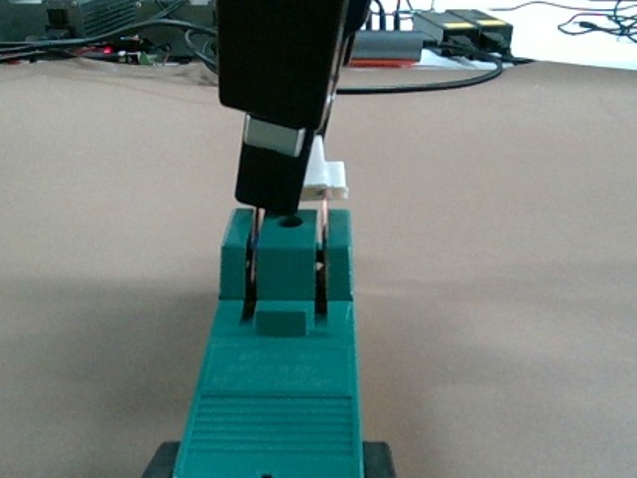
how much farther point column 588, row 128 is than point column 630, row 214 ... 12.5 cm
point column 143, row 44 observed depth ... 62.9 cm
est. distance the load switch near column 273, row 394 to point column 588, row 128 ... 37.3 cm
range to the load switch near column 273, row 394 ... 15.2 cm
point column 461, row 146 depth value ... 40.6 cm
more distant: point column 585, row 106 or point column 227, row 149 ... point column 585, row 106
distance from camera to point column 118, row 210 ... 32.0 cm
